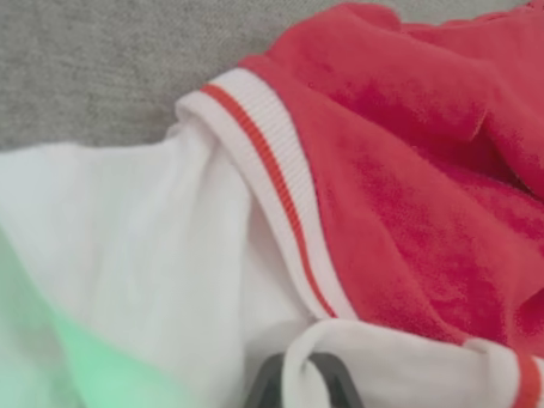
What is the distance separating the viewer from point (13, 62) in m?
0.111

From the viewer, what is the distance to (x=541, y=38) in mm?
262

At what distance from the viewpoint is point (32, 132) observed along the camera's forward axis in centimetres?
10.5

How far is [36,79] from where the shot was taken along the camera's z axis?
0.111 metres

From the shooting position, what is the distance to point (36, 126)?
10.6 centimetres

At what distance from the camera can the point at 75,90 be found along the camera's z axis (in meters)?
0.115
